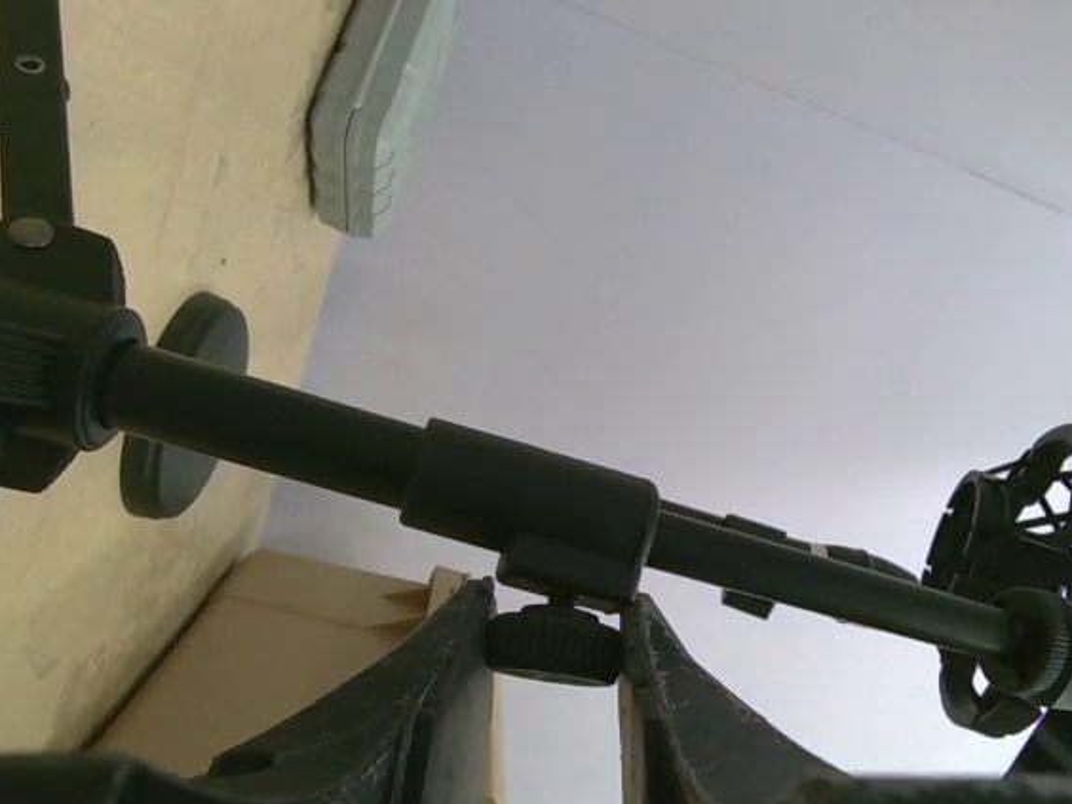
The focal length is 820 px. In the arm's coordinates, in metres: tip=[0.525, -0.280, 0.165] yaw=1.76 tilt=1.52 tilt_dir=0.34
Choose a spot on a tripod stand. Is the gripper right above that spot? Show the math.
Tripod stand: pixel (4, 350)
Going straight down, the gripper lands at: (557, 597)
Error right in the picture ≈ 0.029 m, after correcting for the viewing angle (in raw pixels, the point is left of the landing spot)
Error up in the picture ≈ 0.005 m
Picture right, in the arm's axes = (cos(yaw), sin(yaw)) = (cos(1.76), sin(1.76)) = (-0.188, 0.982)
Picture up, in the arm's axes = (-sin(yaw), cos(yaw)) = (-0.982, -0.188)
Move = error right · picture right + error up · picture up = 0.029 · (-0.188, 0.982) + 0.005 · (-0.982, -0.188) = (-0.010, 0.028) m
New position = tip + move = (0.525, -0.280) + (-0.010, 0.028) = (0.515, -0.252) m
Length of the move = √((-0.010)² + 0.028²) = 0.030 m
Lined up (within 0.02 m)? 0.030 ≥ 0.02, so no
